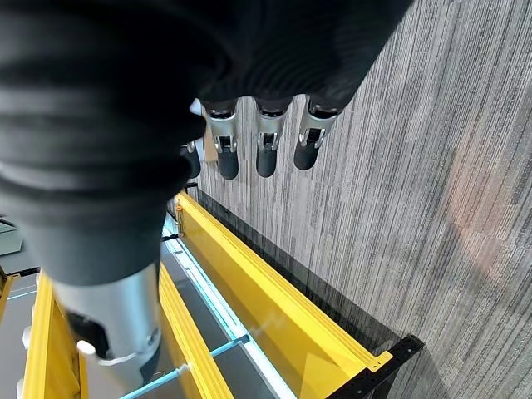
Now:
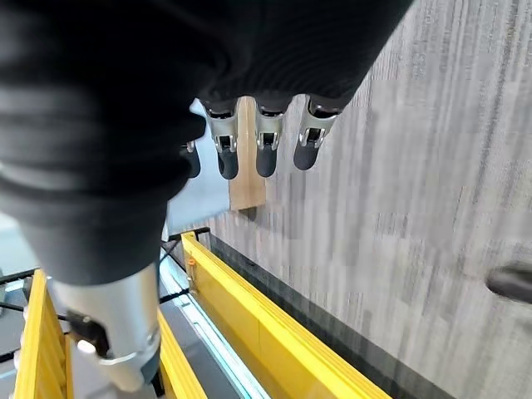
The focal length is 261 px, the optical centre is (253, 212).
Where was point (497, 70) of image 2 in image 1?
hidden
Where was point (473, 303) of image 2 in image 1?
[351, 227]
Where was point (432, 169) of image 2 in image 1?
hidden
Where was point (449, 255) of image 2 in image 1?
[338, 192]
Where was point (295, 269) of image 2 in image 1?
[254, 211]
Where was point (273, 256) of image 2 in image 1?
[240, 202]
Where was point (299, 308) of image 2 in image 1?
[256, 242]
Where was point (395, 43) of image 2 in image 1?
hidden
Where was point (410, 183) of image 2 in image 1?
hidden
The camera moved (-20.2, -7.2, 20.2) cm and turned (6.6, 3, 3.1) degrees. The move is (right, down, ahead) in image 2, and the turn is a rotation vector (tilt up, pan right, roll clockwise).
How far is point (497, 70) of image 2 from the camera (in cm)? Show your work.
In image 1: hidden, so can't triangulate
Depth by eye ≈ 40.3 cm
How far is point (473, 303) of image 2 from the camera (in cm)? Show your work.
In image 1: (351, 227)
Lens distortion: small
With the camera's turn undone = (351, 227) rotated by (-6.6, -3, -3.1) degrees = (338, 252)
Shift in x = 338 − 473 = -135 px
Pixels from centre = 338 − 253 = 85 px
Depth = (focal length × move right − pixels from centre × move ahead) ÷ shift = (261 × (-20.2) − 85 × 20.2) ÷ (-135) = (-5272.2 − 1717) ÷ (-135) = -6989.2 ÷ (-135) = 51.8 cm
